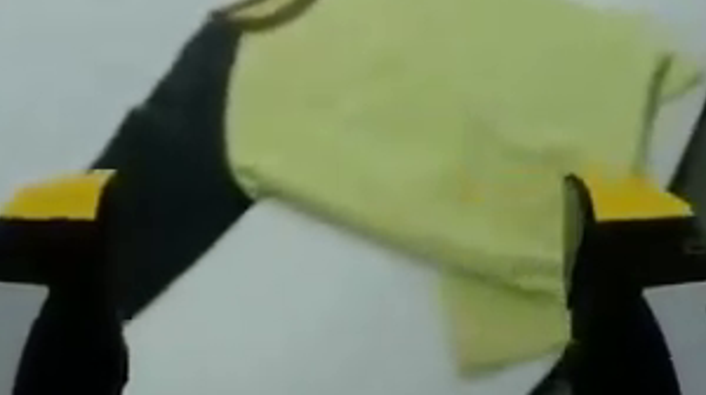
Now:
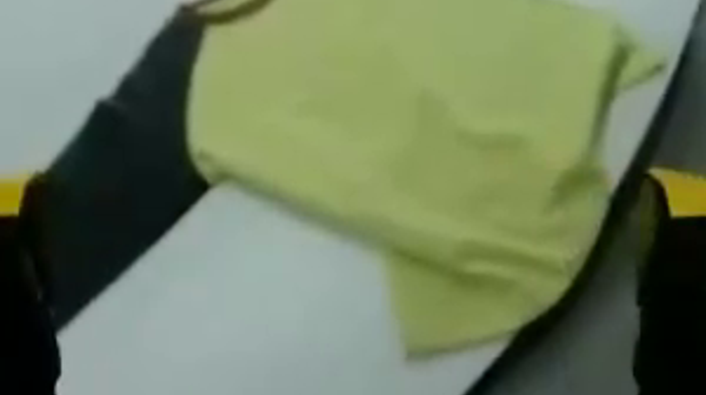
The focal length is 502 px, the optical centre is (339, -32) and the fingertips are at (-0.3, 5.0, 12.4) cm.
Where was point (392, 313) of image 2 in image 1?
[447, 329]
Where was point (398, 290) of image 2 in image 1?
[453, 306]
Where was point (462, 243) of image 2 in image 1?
[519, 259]
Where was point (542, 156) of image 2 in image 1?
[590, 170]
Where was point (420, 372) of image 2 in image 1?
[475, 386]
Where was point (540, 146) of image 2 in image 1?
[588, 160]
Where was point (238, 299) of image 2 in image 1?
[288, 318]
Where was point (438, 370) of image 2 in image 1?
[494, 383]
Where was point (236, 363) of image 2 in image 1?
[288, 383]
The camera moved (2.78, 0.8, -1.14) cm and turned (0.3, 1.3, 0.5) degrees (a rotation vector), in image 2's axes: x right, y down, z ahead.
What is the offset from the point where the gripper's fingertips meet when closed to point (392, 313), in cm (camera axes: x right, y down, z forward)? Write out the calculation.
Same point in image 1: (447, 329)
Lens distortion: too large to triangulate
Estimated depth ≈ 24.2 cm
Right of the camera ≈ 3.1 cm
Down from the camera ≈ 20.3 cm
From the fingertips = (right, down, depth) − fingertips = (3.1, 20.3, 24.2) − (-0.3, 5.0, 12.4) = (3.4, 15.3, 11.8) cm
Would the fingertips close on that exact spot? no
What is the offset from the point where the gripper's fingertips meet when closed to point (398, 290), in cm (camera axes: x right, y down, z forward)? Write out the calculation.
Same point in image 1: (453, 306)
Lens distortion: too large to triangulate
Estimated depth ≈ 25.4 cm
Right of the camera ≈ 3.6 cm
Down from the camera ≈ 19.3 cm
From the fingertips = (right, down, depth) − fingertips = (3.6, 19.3, 25.4) − (-0.3, 5.0, 12.4) = (3.9, 14.3, 13.0) cm
Would the fingertips close on that exact spot? no
